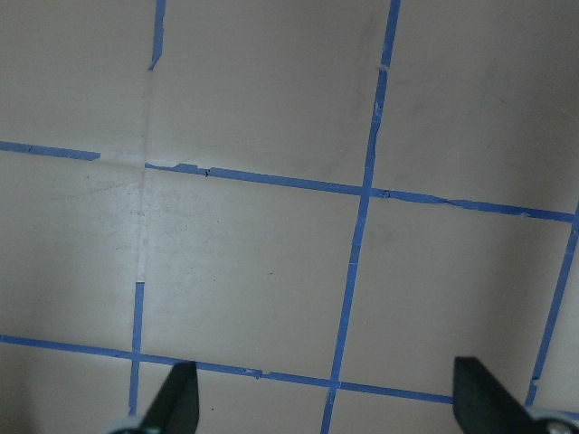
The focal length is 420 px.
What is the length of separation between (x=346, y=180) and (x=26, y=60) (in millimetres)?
376

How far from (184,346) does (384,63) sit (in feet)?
1.32

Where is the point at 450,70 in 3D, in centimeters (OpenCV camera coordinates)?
(16.8, -15.5, 44.4)

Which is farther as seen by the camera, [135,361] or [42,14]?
[135,361]

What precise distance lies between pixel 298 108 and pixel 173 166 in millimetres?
154

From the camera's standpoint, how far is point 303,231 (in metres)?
0.48

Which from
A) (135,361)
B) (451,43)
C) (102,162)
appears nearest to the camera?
(451,43)

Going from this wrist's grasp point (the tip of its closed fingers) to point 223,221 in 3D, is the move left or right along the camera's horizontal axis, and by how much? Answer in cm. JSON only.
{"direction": "left", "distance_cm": 8.9}

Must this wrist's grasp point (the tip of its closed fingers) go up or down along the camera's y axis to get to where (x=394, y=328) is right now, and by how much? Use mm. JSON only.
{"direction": "down", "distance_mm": 75}

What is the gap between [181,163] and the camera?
47.4 centimetres

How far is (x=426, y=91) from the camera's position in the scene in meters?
0.45

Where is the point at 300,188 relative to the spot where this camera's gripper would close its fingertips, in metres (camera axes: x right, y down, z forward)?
(-0.001, -0.090, 0.313)

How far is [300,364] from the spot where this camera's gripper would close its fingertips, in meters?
0.37

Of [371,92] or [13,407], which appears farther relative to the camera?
[13,407]

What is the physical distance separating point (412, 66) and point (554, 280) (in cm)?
29.2

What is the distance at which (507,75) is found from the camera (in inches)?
17.42

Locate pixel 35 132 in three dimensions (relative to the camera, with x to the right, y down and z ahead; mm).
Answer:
(-289, -96, 474)

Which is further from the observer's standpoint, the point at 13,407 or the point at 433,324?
the point at 13,407

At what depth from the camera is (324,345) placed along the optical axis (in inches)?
19.94

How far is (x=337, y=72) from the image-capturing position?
0.45 m

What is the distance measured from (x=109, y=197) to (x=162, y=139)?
0.09m

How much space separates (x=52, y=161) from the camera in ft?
1.57

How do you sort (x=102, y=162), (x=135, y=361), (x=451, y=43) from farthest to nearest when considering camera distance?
(x=135, y=361) > (x=102, y=162) > (x=451, y=43)

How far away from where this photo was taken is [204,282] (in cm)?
49.8

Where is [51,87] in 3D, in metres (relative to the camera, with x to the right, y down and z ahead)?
(-0.266, -0.144, 0.465)

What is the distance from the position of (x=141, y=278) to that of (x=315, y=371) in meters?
0.24

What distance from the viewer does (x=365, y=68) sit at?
17.61 inches
